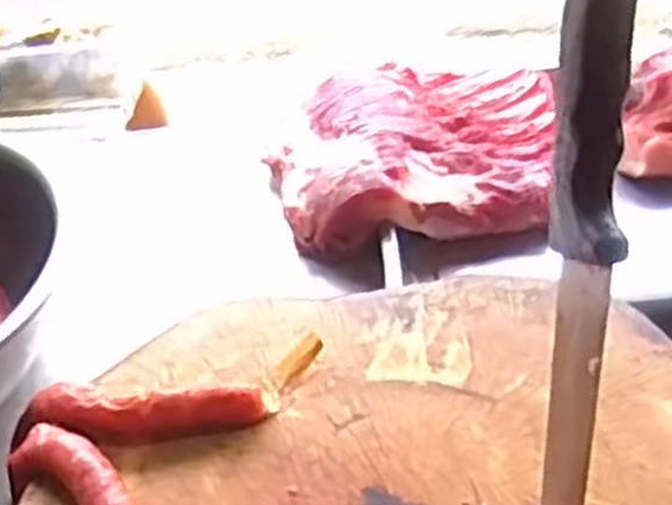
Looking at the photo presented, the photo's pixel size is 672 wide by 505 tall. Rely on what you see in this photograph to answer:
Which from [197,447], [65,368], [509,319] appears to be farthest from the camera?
[65,368]

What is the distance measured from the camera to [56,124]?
3.348ft

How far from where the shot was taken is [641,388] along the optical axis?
0.565 m

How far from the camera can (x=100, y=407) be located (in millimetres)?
542

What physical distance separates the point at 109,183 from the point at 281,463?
1.671ft

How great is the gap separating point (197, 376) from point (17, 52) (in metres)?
0.640

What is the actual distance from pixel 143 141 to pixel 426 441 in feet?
2.023

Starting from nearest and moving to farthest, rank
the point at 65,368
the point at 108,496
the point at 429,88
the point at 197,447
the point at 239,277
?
the point at 108,496, the point at 197,447, the point at 65,368, the point at 239,277, the point at 429,88

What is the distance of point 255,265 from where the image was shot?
859 mm

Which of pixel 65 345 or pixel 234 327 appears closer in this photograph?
pixel 234 327

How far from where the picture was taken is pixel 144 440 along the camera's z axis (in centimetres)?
55.0

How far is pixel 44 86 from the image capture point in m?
1.109

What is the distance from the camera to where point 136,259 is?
870 mm

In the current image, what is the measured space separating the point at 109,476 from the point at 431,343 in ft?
0.726

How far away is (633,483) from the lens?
1.671 feet

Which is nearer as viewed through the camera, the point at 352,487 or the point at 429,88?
the point at 352,487

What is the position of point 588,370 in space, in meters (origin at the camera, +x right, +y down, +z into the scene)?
(0.104, 0.049, 0.385)

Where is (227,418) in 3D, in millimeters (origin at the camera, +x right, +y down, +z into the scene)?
(-65, 98, 546)

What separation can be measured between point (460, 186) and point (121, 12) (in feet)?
1.900

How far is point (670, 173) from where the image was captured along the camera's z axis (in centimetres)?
85.8

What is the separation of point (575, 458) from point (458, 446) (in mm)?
125

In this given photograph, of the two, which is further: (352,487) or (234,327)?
(234,327)

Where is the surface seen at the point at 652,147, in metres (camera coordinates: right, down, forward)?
(0.291, -0.097, 0.851)
